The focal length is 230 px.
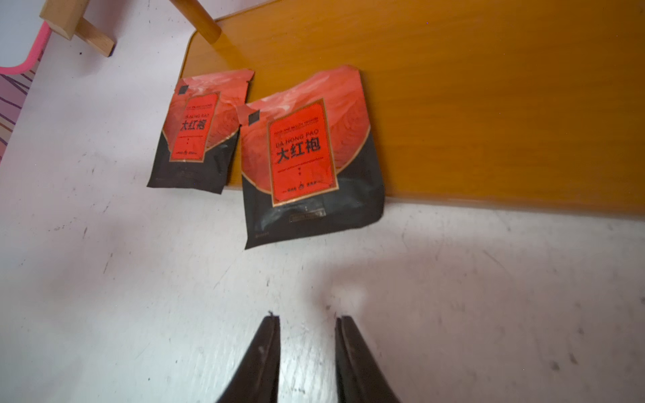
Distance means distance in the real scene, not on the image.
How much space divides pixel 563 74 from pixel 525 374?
108 millimetres

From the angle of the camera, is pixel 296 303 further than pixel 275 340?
Yes

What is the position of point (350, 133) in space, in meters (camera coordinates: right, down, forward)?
(0.021, -0.033, 0.119)

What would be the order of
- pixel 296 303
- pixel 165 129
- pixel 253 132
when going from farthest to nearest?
pixel 165 129
pixel 253 132
pixel 296 303

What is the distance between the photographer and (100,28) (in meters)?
0.317

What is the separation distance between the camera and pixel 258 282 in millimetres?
135

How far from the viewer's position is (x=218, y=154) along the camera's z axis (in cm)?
15.3

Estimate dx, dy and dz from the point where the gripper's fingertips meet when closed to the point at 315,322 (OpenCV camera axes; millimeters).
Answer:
(2, 8, 21)

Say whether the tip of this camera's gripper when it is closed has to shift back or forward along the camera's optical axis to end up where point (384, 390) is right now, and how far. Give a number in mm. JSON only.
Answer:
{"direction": "back", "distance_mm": 36}

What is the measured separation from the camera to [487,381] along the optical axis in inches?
3.42

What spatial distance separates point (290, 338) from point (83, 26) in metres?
0.390

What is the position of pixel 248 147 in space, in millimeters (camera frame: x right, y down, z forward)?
(-41, -33, 146)

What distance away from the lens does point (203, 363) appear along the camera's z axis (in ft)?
0.454

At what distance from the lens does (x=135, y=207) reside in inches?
7.79

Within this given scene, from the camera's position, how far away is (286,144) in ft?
0.439

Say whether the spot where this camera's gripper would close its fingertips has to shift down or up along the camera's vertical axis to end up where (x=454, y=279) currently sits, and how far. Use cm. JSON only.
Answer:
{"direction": "up", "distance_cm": 1.9}

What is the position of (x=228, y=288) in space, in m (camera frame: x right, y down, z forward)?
(-0.052, 0.051, 0.142)

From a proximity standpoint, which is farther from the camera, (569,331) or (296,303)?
(296,303)

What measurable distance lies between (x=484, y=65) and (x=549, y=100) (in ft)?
0.094

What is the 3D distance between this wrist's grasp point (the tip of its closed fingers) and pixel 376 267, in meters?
0.040

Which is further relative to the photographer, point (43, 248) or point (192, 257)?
point (43, 248)

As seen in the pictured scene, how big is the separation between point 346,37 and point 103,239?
0.838ft

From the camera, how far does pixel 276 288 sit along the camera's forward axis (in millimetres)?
130

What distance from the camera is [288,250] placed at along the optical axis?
0.132m

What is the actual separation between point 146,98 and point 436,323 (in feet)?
0.968

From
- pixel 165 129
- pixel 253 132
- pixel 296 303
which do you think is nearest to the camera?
pixel 296 303

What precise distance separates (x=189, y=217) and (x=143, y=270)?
5.6cm
